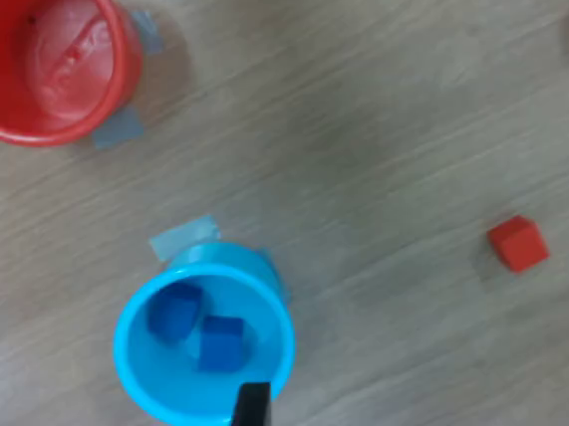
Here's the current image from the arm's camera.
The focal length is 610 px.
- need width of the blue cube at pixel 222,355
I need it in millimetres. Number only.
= 26
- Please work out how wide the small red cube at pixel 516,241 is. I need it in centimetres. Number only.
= 3.0
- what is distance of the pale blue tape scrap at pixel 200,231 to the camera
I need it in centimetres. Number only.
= 40.3
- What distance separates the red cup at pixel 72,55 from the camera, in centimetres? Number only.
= 36.9
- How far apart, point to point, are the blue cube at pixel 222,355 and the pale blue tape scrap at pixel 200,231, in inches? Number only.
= 3.2
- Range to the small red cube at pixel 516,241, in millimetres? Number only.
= 393
